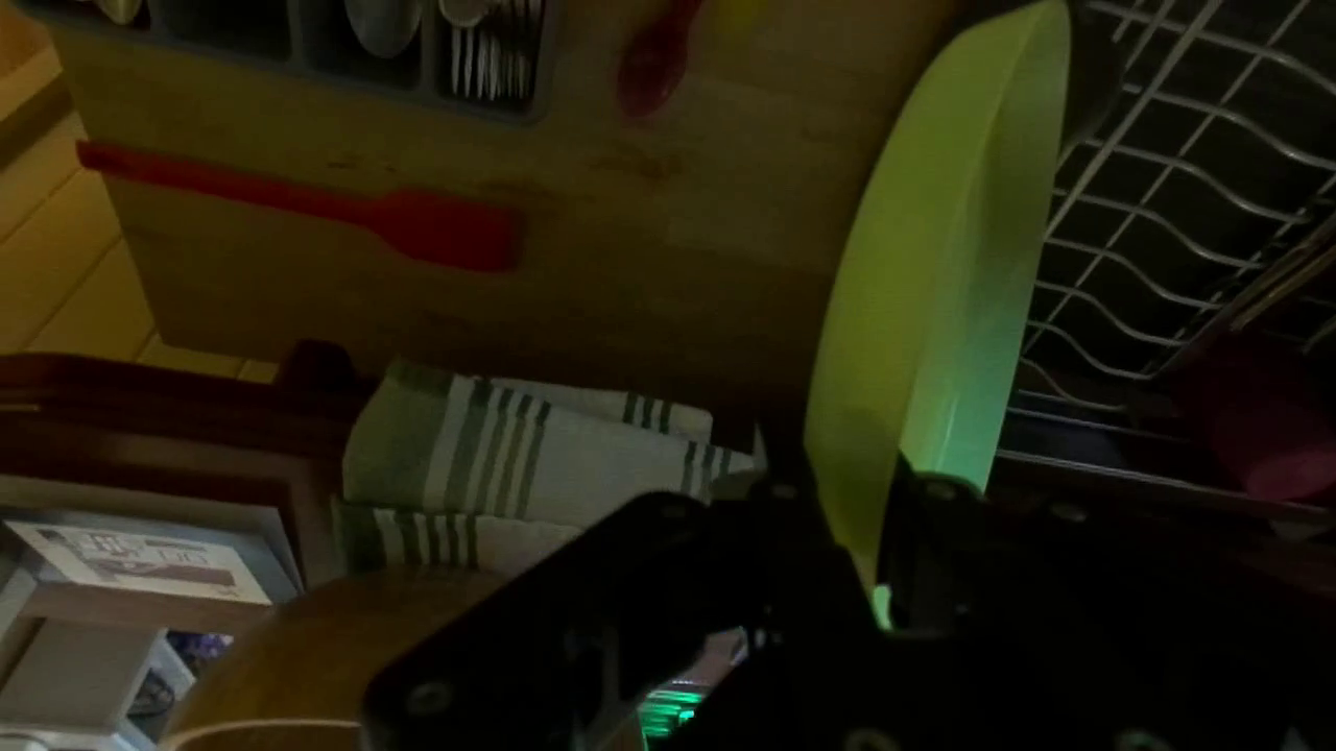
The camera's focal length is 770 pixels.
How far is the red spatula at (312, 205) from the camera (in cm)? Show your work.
Actual size ≈ 26.8 cm
Opposite edges: (83, 165), (520, 243)
Size in the image = √((520 − 83)² + (243 − 165)²) = 444 px
Depth = focal length × actual size / size in the image = 770 × 26.8 / 444 = 46.5 cm
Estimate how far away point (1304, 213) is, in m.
0.423
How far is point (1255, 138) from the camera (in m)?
0.393
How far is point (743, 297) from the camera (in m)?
0.542
